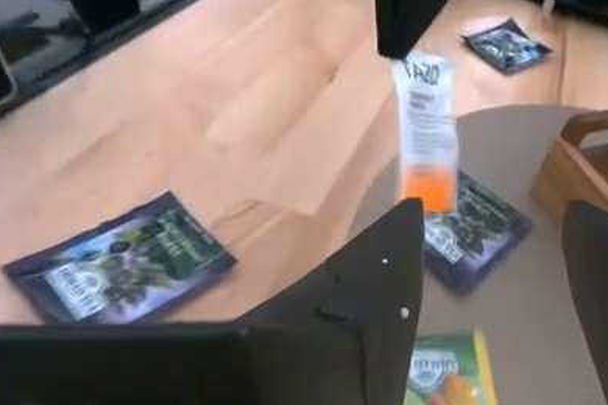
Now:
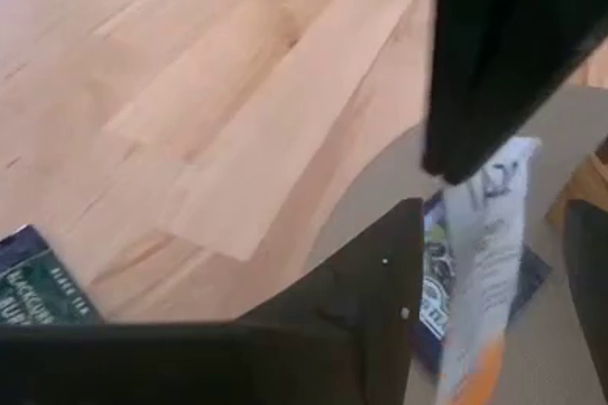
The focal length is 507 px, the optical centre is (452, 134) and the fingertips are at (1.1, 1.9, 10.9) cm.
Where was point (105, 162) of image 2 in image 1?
[208, 155]
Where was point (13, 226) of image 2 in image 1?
[158, 191]
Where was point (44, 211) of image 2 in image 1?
[173, 183]
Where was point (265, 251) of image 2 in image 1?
[325, 210]
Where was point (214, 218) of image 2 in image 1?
[287, 190]
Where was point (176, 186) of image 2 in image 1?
[259, 170]
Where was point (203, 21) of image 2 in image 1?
[264, 63]
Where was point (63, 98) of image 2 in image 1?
[174, 114]
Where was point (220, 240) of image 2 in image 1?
[293, 203]
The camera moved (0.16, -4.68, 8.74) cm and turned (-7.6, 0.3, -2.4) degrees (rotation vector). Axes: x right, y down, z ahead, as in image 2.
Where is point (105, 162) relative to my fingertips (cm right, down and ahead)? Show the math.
Same point in image 1: (208, 155)
Lens distortion: small
Corrected for the turn = (208, 155) rotated by (7.6, -0.3, 2.4) degrees = (204, 77)
Parallax in x = 204 - 105 = 99 px
Pixels from centre = 204 - 452 = -248 px
Depth = (focal length * move right - pixels from centre * move ahead) / parallax = (507 * 0.16 - (-248) * 8.74) / 99 = (81.12 - (-2167.52)) / 99 = 2248.64 / 99 = 22.7 cm
Right of the camera ≈ -15.7 cm
Down from the camera ≈ 1.3 cm
From the fingertips = (right, down, depth) - fingertips = (-15.7, 1.3, 22.7) - (1.1, 1.9, 10.9) = (-16.8, -0.6, 11.8) cm
If I closed now, would that point be between the fingertips? no
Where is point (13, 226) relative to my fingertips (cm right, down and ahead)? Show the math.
Same point in image 1: (158, 191)
Lens distortion: small
Corrected for the turn = (158, 191) rotated by (7.6, -0.3, 2.4) degrees = (155, 111)
Parallax in x = 155 - 13 = 142 px
Pixels from centre = 155 - 452 = -297 px
Depth = (focal length * move right - pixels from centre * move ahead) / parallax = (507 * 0.16 - (-297) * 8.74) / 142 = (81.12 - (-2595.78)) / 142 = 2676.9 / 142 = 18.9 cm
Right of the camera ≈ -16.6 cm
Down from the camera ≈ 3.5 cm
From the fingertips = (right, down, depth) - fingertips = (-16.6, 3.5, 18.9) - (1.1, 1.9, 10.9) = (-17.7, 1.6, 8.0) cm
If I closed now, would that point be between the fingertips? no
